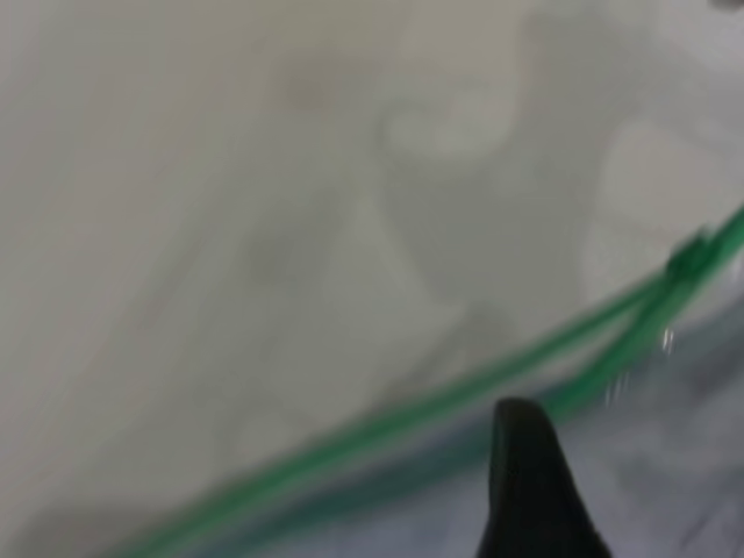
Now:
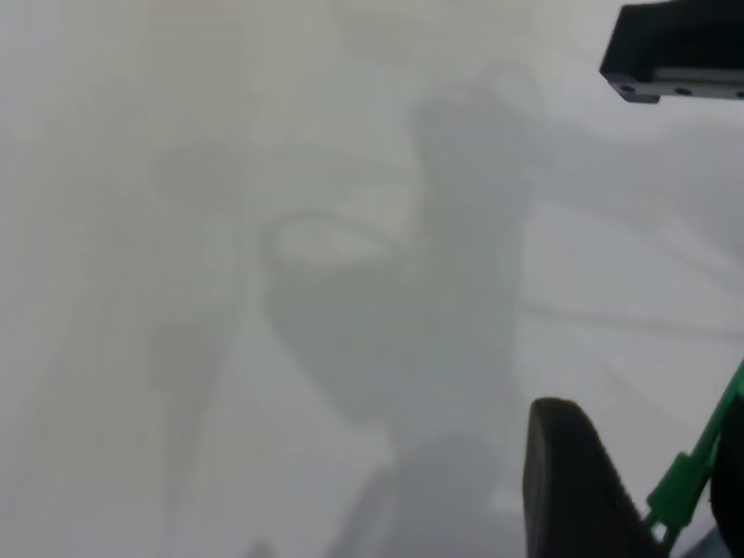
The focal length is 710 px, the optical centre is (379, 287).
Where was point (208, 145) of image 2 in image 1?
out of view
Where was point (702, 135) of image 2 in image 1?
out of view
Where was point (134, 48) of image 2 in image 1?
out of view
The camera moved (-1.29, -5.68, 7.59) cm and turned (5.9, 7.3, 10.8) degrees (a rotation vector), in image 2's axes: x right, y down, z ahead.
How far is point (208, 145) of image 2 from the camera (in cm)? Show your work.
In image 1: out of view, so can't triangulate
Estimated depth ≈ 28.1 cm
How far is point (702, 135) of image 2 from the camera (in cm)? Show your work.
In image 1: out of view, so can't triangulate
Estimated depth ≈ 31.4 cm
